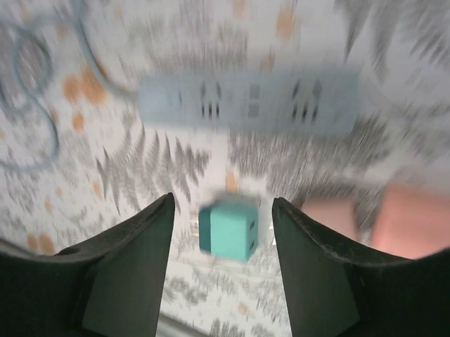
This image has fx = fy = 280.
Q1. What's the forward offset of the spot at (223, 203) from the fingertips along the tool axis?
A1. 5.3 centimeters

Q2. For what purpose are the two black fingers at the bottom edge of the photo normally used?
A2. Gripping and holding objects

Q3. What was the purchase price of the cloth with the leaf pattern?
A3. The price of the cloth cannot be determined from the photo.

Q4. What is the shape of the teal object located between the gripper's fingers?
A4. Roughly a cube

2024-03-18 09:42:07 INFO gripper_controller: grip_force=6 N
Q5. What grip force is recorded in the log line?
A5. The recorded grip force is 6 N.

